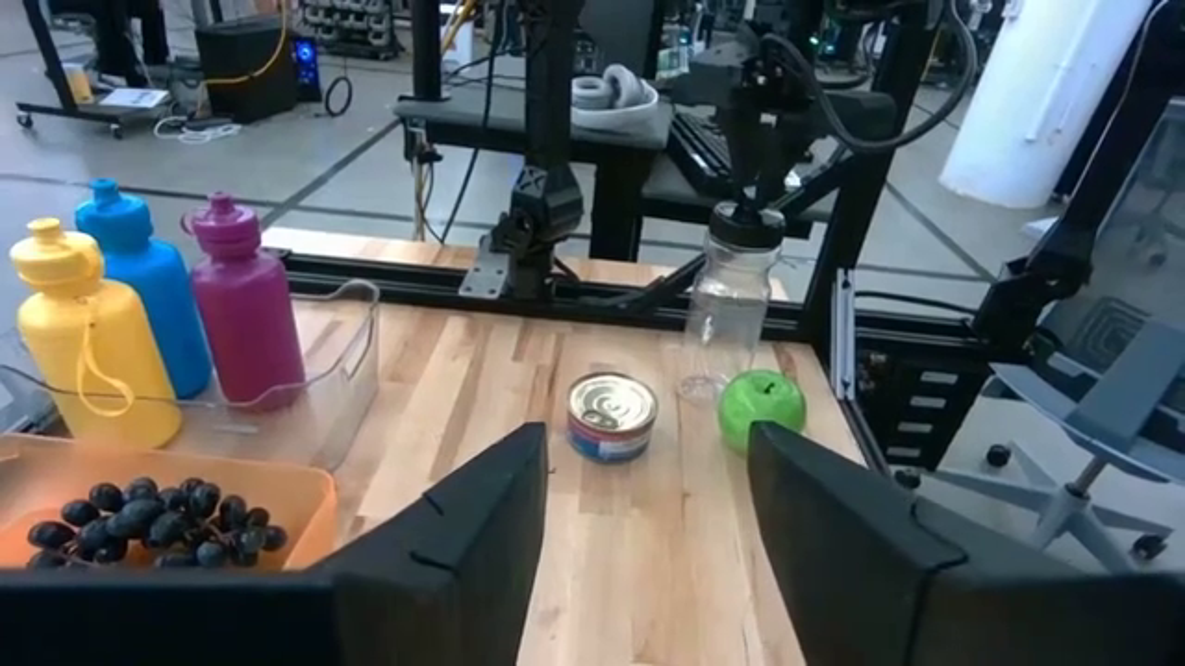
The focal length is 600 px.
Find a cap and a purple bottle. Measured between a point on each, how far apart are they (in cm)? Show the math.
Cap: at (56, 256), depth: about 41.0 cm
Purple bottle: at (241, 280), depth: about 49.3 cm
Difference across the image: about 8.0 cm
Depth difference = 49.3 - 41.0 = 8.3 cm
Distance = sqrt(difference across the image^2 + depth difference^2) = sqrt(8.0^2 + 8.3^2) = 11.5 cm
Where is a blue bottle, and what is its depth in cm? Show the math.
Position in the image: (141, 259)
Edge pixels: (93, 181), (209, 377)
Span in the image = sqrt((209 - 93)^2 + (377 - 181)^2) = 228 px
True span: about 18.9 cm
Distance = focal length * true span / span in the image = 600 * 18.9 / 228 = 49.7 cm
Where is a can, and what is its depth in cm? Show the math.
Position in the image: (611, 398)
Edge pixels: (569, 417), (654, 417)
Span in the image = 654 - 569 = 85 px
True span: about 7.7 cm
Distance = focal length * true span / span in the image = 600 * 7.7 / 85 = 54.4 cm
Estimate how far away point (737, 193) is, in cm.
54.0
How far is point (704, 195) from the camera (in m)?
1.01
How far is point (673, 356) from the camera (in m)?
0.70
